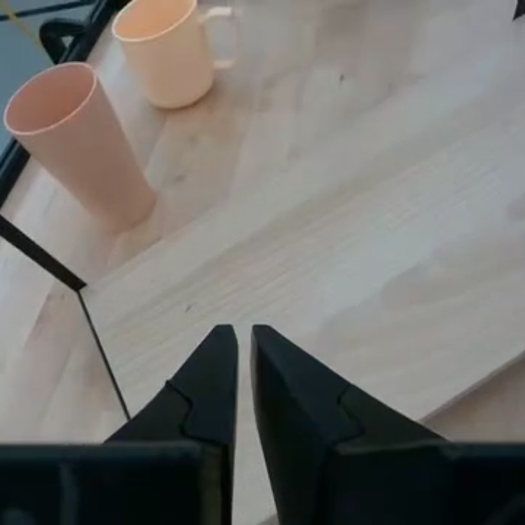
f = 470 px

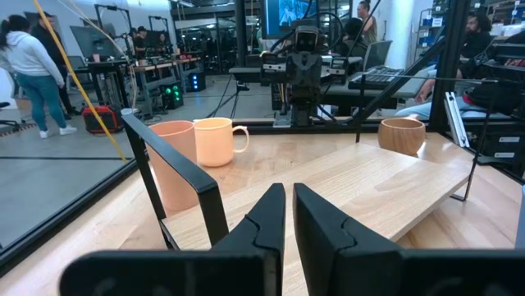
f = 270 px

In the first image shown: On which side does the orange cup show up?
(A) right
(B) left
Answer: B
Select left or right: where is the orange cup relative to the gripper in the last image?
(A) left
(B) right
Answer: A
